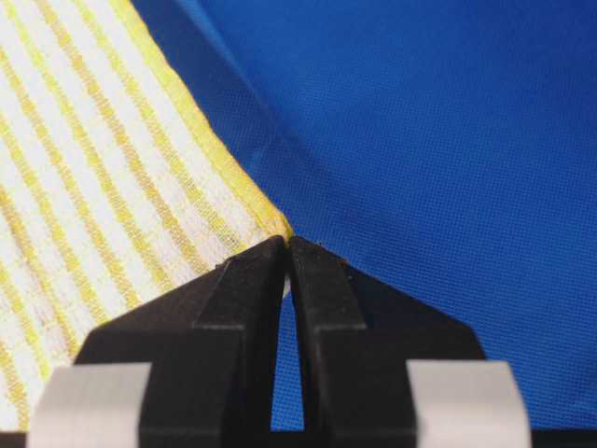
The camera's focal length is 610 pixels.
Taking depth into account, the point at (409,260) and the point at (326,102) are 73 mm apart.
Relative to the camera, the point at (424,33) sits at a depth of 255 mm.
The distance of the point at (436,87) from the point at (592,128) is about 64 mm.
Seen from the camera, the point at (38,211) lies at a depth of 211 mm.
A straight line from the point at (590,320) to the point at (38,211) would be 201 mm long.
The point at (436,87) has a depth from the camera of 248 mm.
